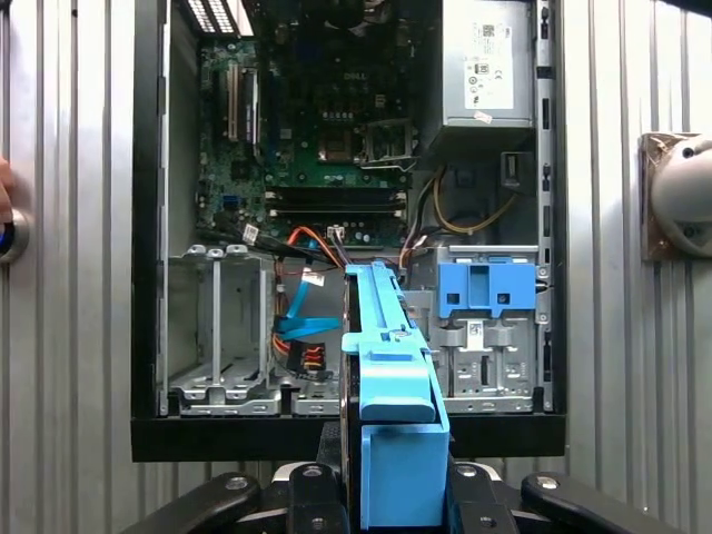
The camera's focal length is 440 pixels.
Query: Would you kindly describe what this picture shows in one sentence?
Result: A gripper holds a blue object over an open desktop computer case, with its circuit board, wiring and power supply visible, lying on a ridged grey surface.
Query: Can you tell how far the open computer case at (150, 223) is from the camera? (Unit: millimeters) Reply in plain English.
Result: 356 mm from the camera.
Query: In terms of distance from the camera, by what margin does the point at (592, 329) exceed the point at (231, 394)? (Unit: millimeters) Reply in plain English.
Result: It's 175 mm farther away.
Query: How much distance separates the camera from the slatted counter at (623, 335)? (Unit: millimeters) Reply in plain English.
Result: About 546 mm from the camera.
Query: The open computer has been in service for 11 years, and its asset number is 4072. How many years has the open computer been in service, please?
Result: 11 years
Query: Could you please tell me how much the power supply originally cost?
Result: I'm afraid the photo can't tell me its price.
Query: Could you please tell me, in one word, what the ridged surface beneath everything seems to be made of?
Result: Metal
